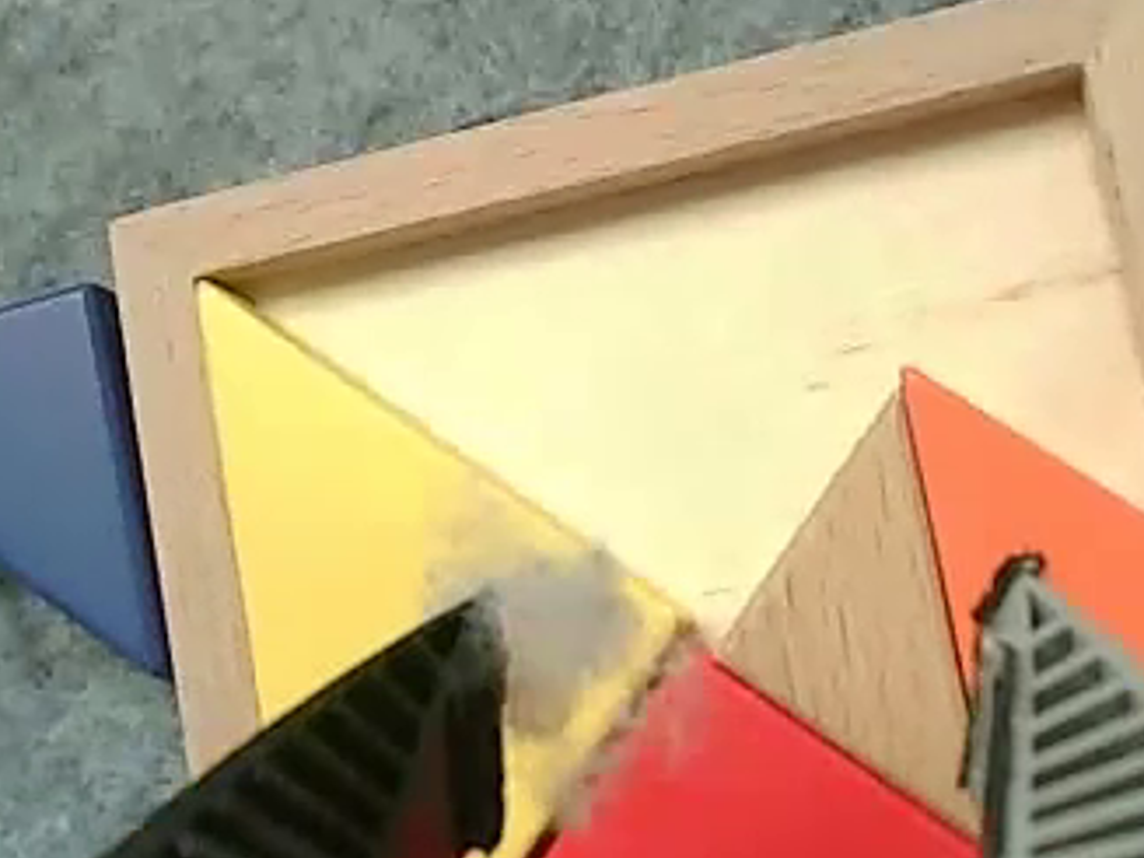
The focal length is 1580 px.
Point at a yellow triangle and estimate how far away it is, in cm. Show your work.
Pixel: (362, 523)
Endpoints: (263, 721), (450, 450)
Size in the image = √((450 − 263)² + (721 − 450)²) = 329 px
Physical size ≈ 3.7 cm
Distance = focal length × physical size / size in the image = 1580 × 3.7 / 329 = 17.8 cm
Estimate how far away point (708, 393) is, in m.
0.18
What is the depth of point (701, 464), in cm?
17.6
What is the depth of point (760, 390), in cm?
17.5
